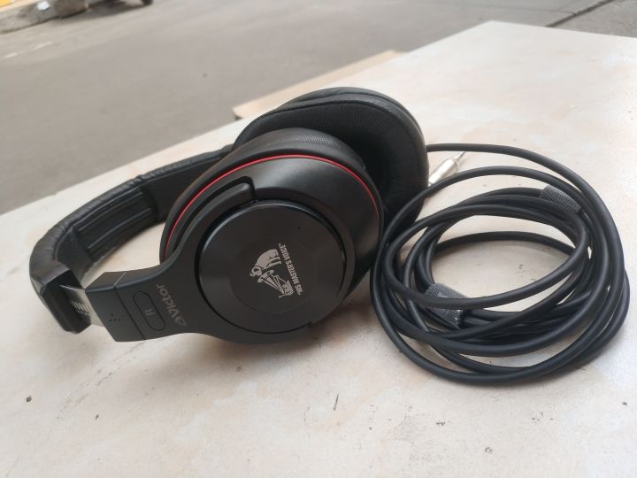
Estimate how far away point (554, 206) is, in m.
0.265
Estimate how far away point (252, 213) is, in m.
0.246
